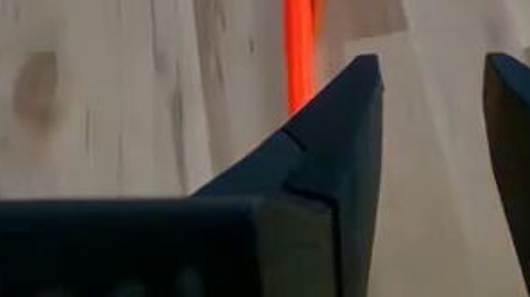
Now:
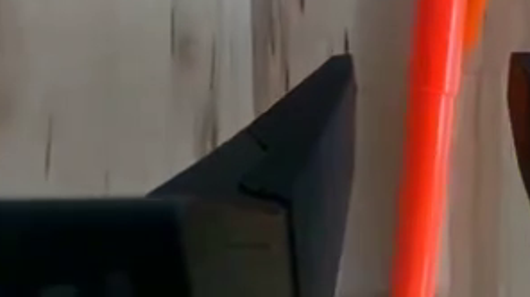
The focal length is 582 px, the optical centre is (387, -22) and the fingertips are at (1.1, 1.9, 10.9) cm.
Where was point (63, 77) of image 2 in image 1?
[95, 88]
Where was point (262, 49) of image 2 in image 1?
[204, 52]
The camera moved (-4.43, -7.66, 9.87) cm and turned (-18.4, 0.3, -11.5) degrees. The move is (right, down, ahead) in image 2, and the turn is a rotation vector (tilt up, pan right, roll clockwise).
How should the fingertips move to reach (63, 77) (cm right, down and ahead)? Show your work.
In image 1: (95, 88)
Lens distortion: small
Without the rotation = (95, 88) rotated by (18.4, -0.3, 11.5) degrees = (92, -161)
Parallax in y = -161 - 77 = -238 px
Pixels from centre = -161 - (-22) = -139 px
Depth = (focal length × move down - pixels from centre × move ahead) / parallax = (582 × (-7.66) - (-139) × 9.87) / (-238) = (-4458.12 - (-1371.93)) / (-238) = -3086.19 / (-238) = 13.0 cm
Right of the camera = (x - centre x) × depth / focal length = (63 - 387) × 13.0 / 582 = -7.2 cm
Down from the camera = (y - centre y) × depth / focal length = (77 - (-22)) × 13.0 / 582 = 2.2 cm
Offset = (right, down, depth) - fingertips = (-7.2, 2.2, 13.0) - (1.1, 1.9, 10.9) = (-8.3, 0.3, 2.1) cm
Between the fingers? no
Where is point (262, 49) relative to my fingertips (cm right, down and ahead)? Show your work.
In image 1: (204, 52)
Lens distortion: small
Without the rotation = (204, 52) rotated by (18.4, -0.3, 11.5) degrees = (204, -175)
Parallax in y = -175 - 49 = -224 px
Pixels from centre = -175 - (-22) = -153 px
Depth = (focal length × move down - pixels from centre × move ahead) / parallax = (582 × (-7.66) - (-153) × 9.87) / (-224) = (-4458.12 - (-1510.11)) / (-224) = -2948.01 / (-224) = 13.2 cm
Right of the camera = (x - centre x) × depth / focal length = (262 - 387) × 13.2 / 582 = -2.8 cm
Down from the camera = (y - centre y) × depth / focal length = (49 - (-22)) × 13.2 / 582 = 1.6 cm
Offset = (right, down, depth) - fingertips = (-2.8, 1.6, 13.2) - (1.1, 1.9, 10.9) = (-3.9, -0.3, 2.3) cm
Between the fingers? no
